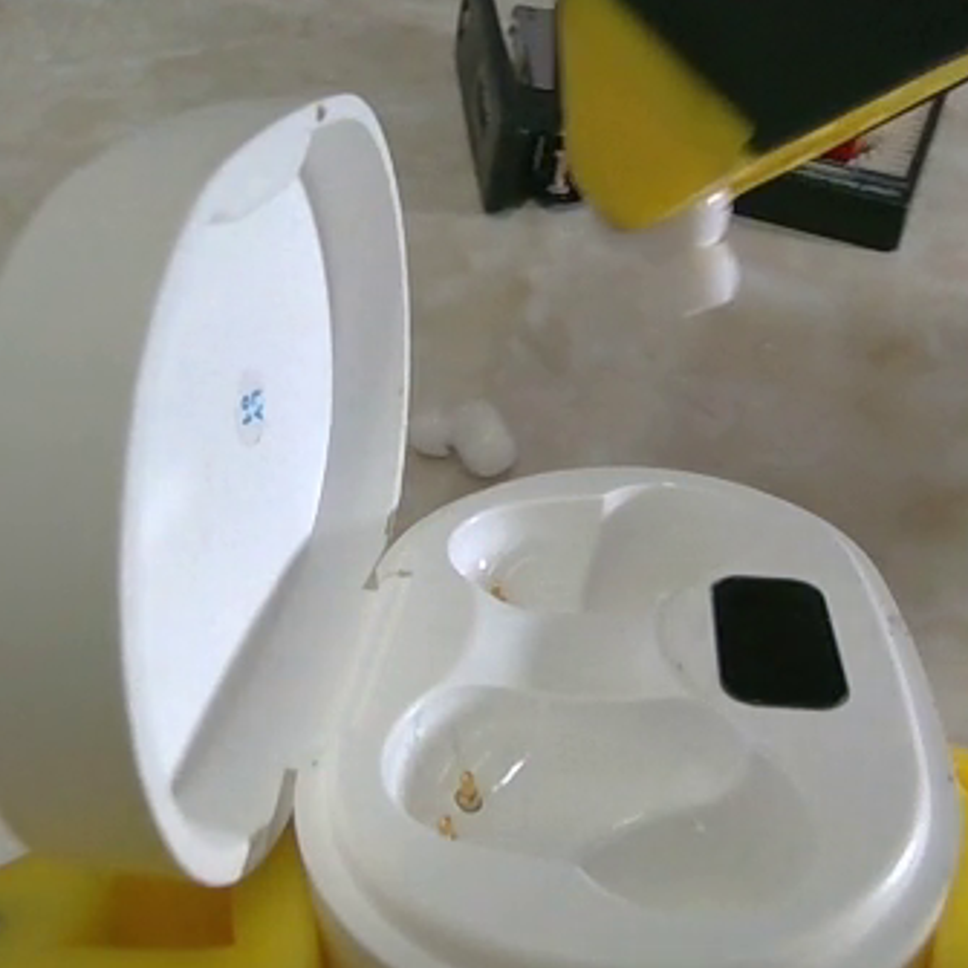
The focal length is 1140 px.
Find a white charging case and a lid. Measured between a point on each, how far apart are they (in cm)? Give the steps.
White charging case: at (593, 738), depth ≈ 6.7 cm
Lid: at (247, 515), depth ≈ 8.2 cm
Difference in the image plane ≈ 2.8 cm
Depth difference = 8.2 - 6.7 = 1.5 cm
Distance = √(difference in the image plane² + depth difference²) = √(2.8² + 1.5²) = 3.2 cm
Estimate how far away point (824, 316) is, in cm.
35.9
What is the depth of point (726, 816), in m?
0.062
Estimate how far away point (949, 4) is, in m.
0.110
